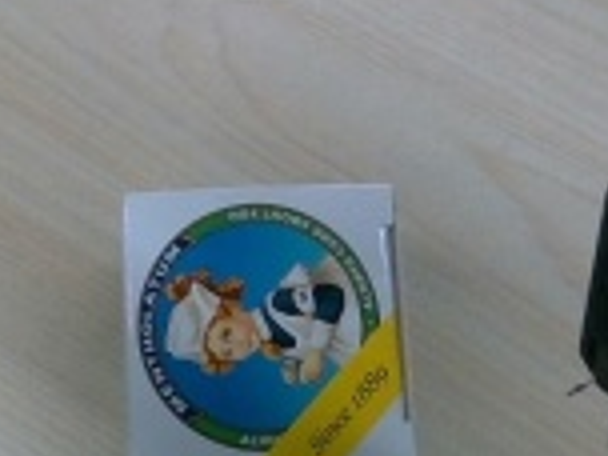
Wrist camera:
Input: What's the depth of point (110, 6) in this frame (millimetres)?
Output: 212 millimetres
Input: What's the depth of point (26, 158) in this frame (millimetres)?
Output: 203 millimetres
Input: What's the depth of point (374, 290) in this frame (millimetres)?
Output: 141 millimetres
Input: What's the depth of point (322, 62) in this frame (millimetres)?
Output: 216 millimetres
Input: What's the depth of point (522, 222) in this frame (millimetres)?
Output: 214 millimetres
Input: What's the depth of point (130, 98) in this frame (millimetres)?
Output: 208 millimetres
